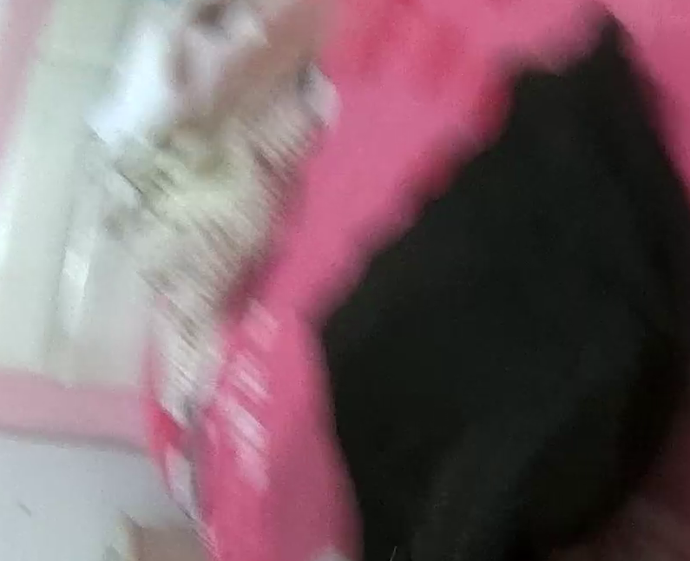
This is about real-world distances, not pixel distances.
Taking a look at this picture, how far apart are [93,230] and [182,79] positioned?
2.400 ft

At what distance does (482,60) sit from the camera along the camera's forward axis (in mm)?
347

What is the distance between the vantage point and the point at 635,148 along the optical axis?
0.20m

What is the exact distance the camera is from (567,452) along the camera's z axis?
12.3 cm

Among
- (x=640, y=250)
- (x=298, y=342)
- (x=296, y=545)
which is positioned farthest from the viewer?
(x=298, y=342)

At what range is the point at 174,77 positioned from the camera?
0.57 metres

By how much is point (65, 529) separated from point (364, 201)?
1.04 m

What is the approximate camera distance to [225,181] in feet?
2.09

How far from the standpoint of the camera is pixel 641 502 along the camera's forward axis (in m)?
0.17

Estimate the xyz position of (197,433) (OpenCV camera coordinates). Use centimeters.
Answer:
(-19.0, 18.7, 79.5)

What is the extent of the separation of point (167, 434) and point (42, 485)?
38.1 centimetres

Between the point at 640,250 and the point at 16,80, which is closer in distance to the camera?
the point at 640,250

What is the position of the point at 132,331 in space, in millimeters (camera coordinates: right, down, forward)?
(-413, 85, 1216)

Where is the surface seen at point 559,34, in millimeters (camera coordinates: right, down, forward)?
(96, -120, 283)

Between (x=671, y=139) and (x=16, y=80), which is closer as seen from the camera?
(x=671, y=139)

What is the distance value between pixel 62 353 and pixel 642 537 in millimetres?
1198

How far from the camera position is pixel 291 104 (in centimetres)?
60.8

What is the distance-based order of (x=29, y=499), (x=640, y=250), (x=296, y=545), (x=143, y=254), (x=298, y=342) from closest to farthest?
(x=640, y=250) < (x=296, y=545) < (x=298, y=342) < (x=143, y=254) < (x=29, y=499)

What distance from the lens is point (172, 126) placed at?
60.0 centimetres

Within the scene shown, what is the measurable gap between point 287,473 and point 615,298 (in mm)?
348

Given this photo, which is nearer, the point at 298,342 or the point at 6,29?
the point at 298,342

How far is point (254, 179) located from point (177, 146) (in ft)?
0.33

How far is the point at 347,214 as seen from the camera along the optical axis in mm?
483
